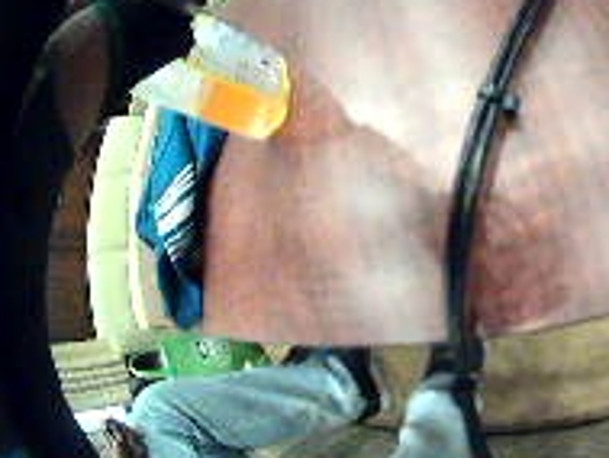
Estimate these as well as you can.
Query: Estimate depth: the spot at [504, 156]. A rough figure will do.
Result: approx. 10 centimeters
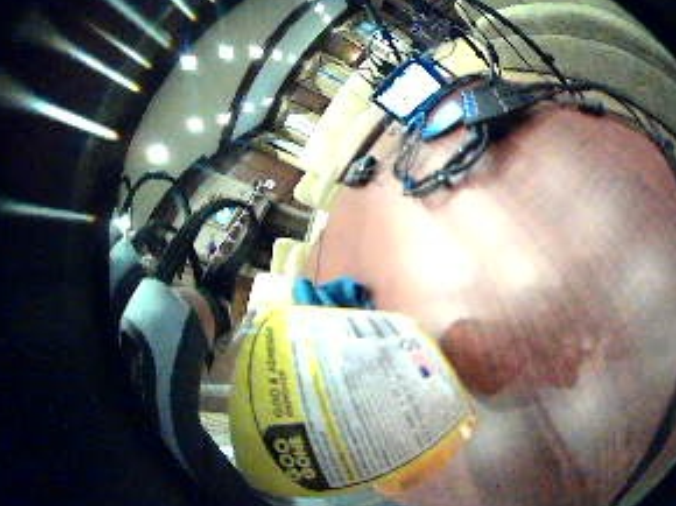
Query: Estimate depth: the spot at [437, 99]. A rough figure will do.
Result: approx. 26 centimeters
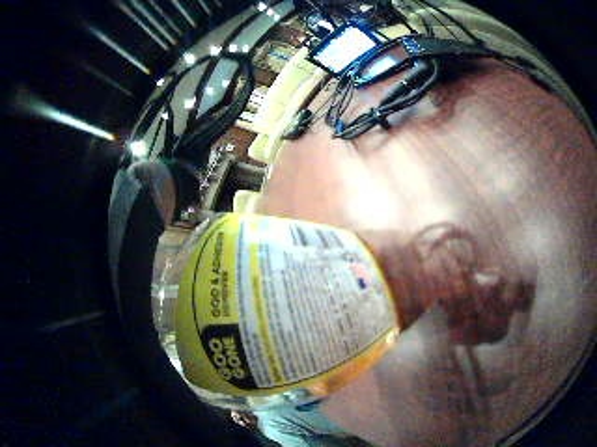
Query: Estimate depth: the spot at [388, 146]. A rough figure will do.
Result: approx. 12 centimeters
